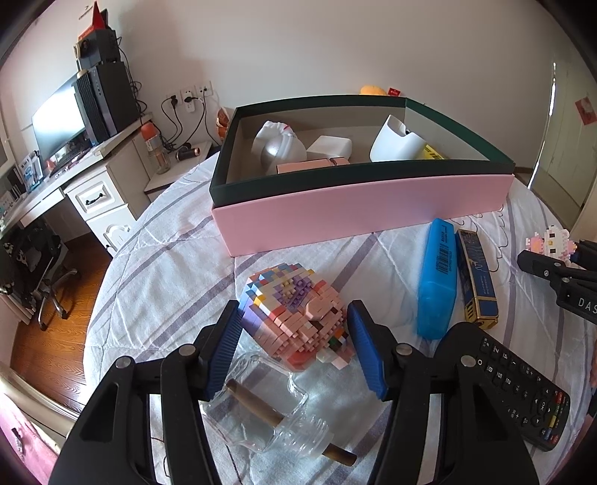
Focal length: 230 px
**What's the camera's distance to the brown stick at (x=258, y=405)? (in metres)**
~0.088 m.

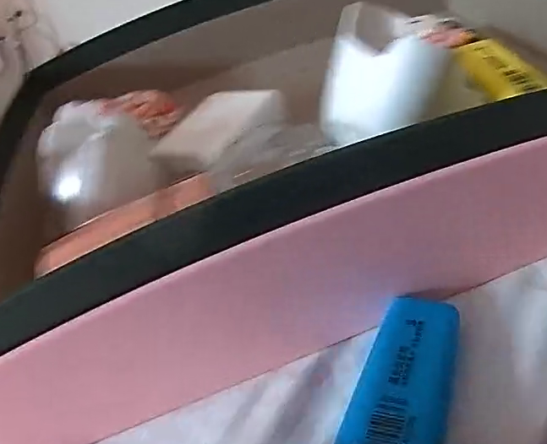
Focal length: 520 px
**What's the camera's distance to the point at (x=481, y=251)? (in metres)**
~0.139 m.

